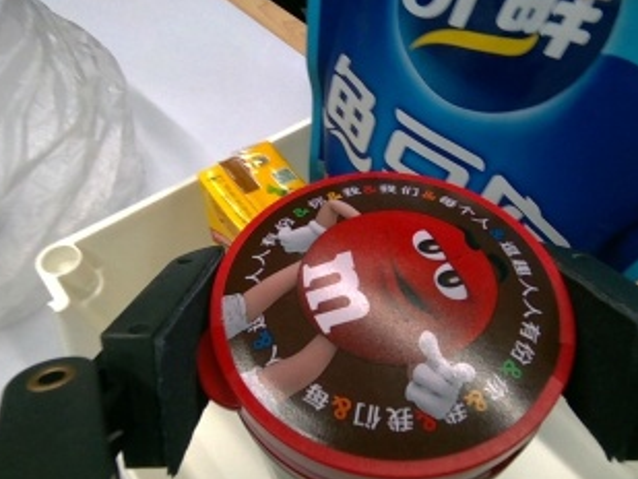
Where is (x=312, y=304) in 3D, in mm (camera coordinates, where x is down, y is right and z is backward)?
(12, -1, -80)

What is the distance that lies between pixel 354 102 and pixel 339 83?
1.2 centimetres

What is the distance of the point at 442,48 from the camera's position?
0.143 m

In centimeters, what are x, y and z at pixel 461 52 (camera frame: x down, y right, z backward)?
(-5.9, 4.5, -14.0)

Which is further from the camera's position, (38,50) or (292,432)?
(38,50)

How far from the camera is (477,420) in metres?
0.067

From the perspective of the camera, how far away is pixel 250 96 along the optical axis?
1.374ft

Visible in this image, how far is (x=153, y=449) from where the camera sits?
68mm

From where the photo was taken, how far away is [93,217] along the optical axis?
26.9 centimetres

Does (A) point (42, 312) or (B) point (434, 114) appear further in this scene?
(A) point (42, 312)

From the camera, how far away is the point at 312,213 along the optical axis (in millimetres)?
93

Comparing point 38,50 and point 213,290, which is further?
point 38,50

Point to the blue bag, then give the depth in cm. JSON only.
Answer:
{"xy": [562, 108], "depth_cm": 12.7}

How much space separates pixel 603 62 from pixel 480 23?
1.45 inches

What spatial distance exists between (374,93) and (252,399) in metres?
0.132

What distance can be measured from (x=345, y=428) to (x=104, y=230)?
194mm

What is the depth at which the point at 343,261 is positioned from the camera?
85 mm

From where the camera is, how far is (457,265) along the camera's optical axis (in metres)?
0.083
